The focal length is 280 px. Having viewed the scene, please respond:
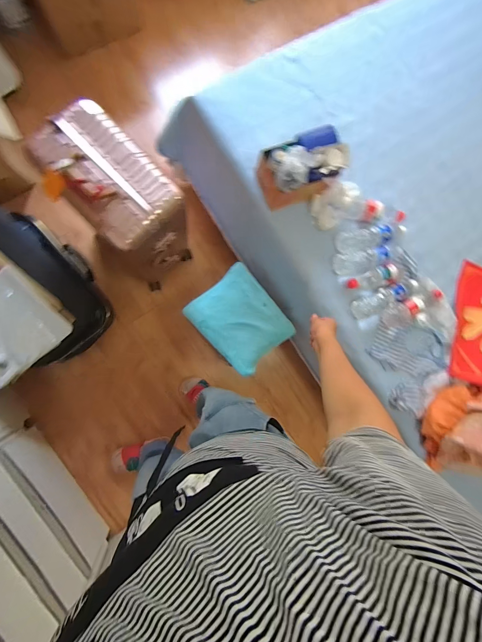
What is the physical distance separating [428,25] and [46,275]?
5.257 ft

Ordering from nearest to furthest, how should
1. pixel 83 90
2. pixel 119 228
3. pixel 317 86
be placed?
pixel 119 228, pixel 317 86, pixel 83 90

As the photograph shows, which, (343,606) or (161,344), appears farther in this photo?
(161,344)

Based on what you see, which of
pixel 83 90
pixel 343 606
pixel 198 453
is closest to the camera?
pixel 343 606

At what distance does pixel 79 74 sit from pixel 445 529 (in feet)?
5.596

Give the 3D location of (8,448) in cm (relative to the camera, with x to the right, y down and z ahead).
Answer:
(-81.3, 44.5, 98.7)

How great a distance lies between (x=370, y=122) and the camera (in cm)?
91.7

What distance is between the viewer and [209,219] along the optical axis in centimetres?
124.7

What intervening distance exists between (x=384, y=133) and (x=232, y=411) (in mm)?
998

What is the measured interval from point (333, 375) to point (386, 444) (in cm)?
19.8

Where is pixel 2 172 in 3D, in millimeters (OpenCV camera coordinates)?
(-832, -520, 986)

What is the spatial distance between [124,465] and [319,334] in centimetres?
103.5

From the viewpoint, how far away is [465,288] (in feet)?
3.211

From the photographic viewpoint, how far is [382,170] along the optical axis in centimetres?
95.5

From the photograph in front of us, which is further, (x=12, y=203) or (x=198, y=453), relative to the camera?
(x=12, y=203)

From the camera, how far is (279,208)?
2.910ft

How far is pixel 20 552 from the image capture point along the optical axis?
752 mm

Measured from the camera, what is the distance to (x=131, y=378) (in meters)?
1.254

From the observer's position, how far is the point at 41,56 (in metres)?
1.116

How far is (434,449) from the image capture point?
0.886m

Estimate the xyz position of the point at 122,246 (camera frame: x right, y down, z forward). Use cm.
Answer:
(-31.3, -19.9, 75.1)

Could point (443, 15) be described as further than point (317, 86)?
Yes

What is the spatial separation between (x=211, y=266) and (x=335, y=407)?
98.3cm
